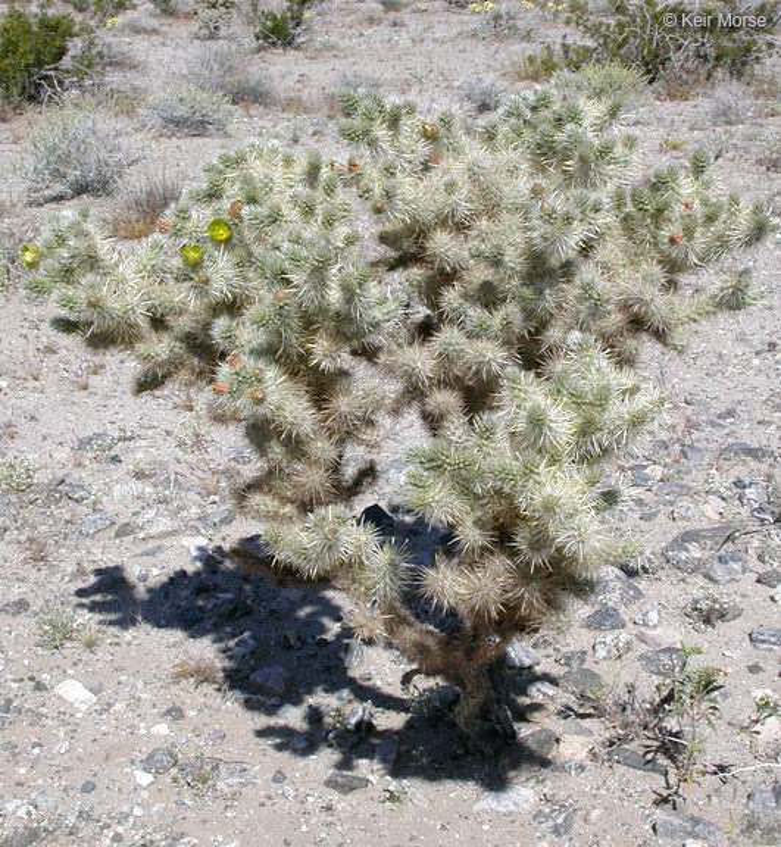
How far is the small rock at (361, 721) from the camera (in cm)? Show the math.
Edges: (360, 703), (360, 735)
Physical size ≈ 12.6 cm
Size in the image = 735 - 703 = 32 px
Focal length ≈ 980 px
Depth = focal length · physical size / size in the image = 980 · 12.6 / 32 = 385.9 cm
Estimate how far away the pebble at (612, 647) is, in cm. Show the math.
Edges: (592, 649), (633, 642)
Physical size ≈ 18.4 cm
Size in the image = √((633 - 592)² + (649 - 642)²) = 42 px
Depth = focal length · physical size / size in the image = 980 · 18.4 / 42 = 429.3 cm
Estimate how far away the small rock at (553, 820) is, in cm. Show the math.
Edges: (533, 820), (575, 820)
Physical size ≈ 14.6 cm
Size in the image = 575 - 533 = 42 px
Depth = focal length · physical size / size in the image = 980 · 14.6 / 42 = 340.7 cm
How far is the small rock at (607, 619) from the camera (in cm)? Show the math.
Edges: (583, 623), (625, 623)
Physical size ≈ 19.4 cm
Size in the image = 625 - 583 = 42 px
Depth = focal length · physical size / size in the image = 980 · 19.4 / 42 = 452.7 cm
